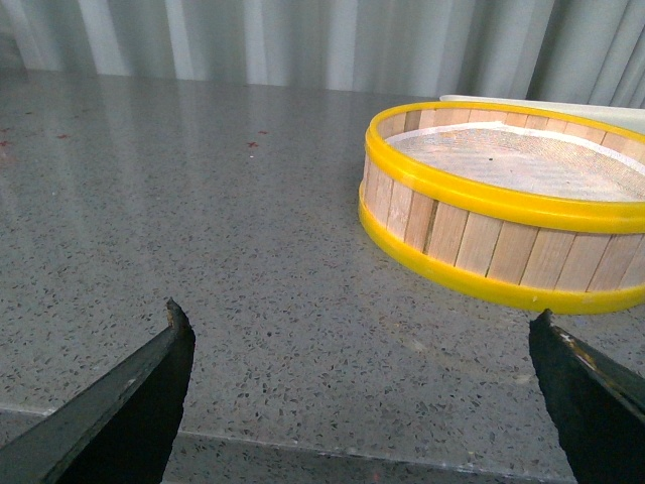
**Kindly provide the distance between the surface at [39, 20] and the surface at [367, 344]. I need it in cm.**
88.7 centimeters

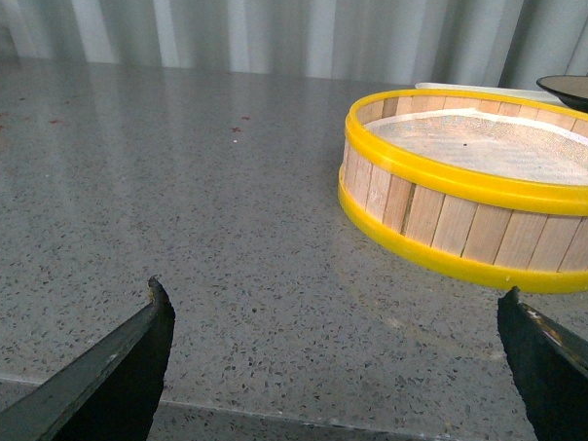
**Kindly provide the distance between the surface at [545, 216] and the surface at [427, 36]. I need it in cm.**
59.5 centimeters

